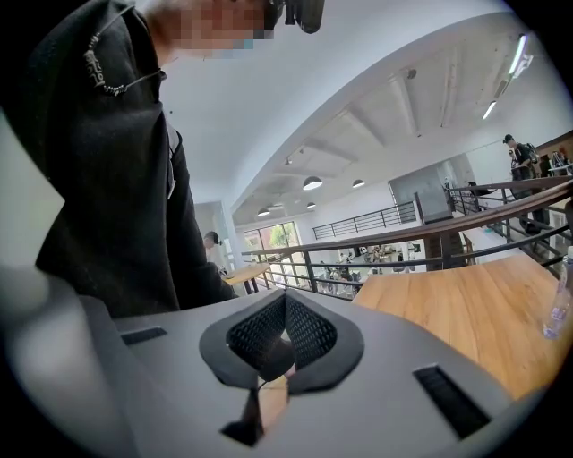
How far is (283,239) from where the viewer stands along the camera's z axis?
21.248 feet

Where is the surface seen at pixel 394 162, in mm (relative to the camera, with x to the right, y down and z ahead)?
(4264, -2478, 4285)

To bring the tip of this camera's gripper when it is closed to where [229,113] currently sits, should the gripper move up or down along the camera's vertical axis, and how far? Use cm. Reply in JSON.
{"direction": "up", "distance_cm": 200.8}

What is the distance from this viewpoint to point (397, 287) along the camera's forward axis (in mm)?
573

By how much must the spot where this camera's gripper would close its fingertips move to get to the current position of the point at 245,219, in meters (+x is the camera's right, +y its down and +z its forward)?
(-1.659, -0.252, 5.210)

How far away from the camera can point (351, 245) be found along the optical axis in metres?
1.027

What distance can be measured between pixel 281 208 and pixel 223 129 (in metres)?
4.200

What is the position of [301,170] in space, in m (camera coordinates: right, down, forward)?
(0.530, -2.039, 4.878)

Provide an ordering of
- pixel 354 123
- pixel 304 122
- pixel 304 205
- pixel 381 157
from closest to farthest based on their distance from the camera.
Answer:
pixel 304 122
pixel 354 123
pixel 381 157
pixel 304 205

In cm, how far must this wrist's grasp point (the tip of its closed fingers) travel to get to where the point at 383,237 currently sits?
102.0

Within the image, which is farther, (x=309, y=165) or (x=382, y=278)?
(x=309, y=165)

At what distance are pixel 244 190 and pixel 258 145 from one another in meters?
0.827

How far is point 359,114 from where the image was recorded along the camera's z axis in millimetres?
2617

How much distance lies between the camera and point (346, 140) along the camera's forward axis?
373.3cm

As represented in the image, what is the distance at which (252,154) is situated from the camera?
185.9 centimetres

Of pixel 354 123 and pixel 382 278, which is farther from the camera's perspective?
pixel 354 123

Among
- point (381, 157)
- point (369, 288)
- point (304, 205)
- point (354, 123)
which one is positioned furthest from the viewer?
point (304, 205)

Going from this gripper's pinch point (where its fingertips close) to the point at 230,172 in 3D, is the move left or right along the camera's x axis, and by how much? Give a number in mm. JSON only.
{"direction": "left", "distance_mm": 1180}

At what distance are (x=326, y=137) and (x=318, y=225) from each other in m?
4.700

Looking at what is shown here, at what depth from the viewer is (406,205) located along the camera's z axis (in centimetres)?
453.0

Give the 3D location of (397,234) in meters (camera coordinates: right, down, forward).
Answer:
(0.753, 0.070, 0.771)

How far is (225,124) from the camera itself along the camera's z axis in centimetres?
210.5

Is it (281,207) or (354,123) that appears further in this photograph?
(281,207)

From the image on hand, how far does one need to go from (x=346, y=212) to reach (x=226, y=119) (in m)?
5.964

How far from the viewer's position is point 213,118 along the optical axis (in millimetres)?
1896

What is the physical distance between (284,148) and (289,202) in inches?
195.51

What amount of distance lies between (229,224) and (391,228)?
20.444 feet
